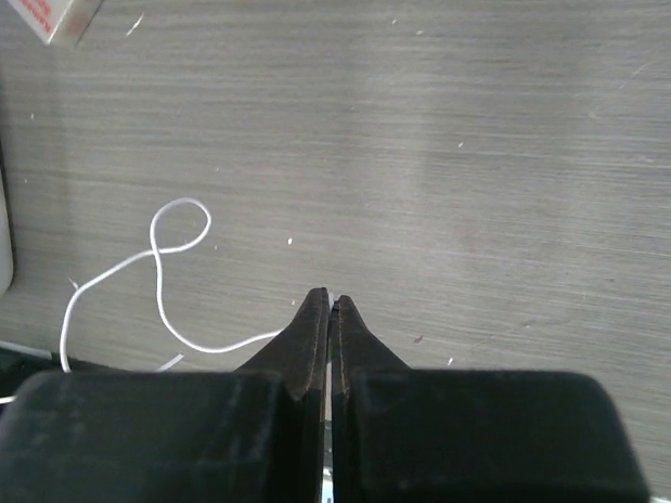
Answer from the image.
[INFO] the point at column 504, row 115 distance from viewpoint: 32 cm.
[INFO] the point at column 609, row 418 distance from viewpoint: 3 cm.
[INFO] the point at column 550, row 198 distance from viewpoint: 33 cm.
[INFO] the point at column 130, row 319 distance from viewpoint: 48 cm.
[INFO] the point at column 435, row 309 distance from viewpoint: 38 cm.
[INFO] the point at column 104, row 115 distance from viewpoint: 42 cm.
